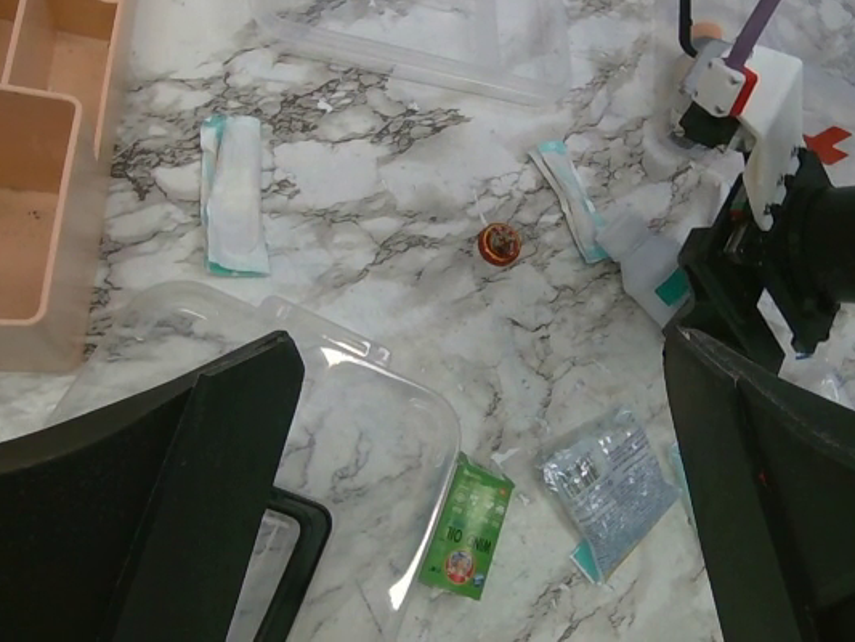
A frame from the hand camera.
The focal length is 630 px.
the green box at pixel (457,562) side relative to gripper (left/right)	left
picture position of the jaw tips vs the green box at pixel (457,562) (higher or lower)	higher
